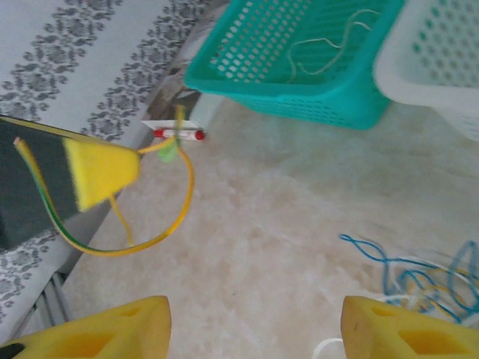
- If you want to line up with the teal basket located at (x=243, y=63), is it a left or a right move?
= left
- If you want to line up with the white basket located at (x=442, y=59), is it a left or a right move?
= right
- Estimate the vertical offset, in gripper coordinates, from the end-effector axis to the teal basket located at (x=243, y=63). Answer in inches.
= up 1.8
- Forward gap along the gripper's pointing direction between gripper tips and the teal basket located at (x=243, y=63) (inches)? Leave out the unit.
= 15.7
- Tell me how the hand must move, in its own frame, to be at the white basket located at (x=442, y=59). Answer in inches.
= right 5.5, up 2.4, forward 7.1
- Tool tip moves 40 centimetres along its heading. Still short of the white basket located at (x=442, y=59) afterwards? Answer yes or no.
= No
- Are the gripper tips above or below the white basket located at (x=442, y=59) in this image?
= Below
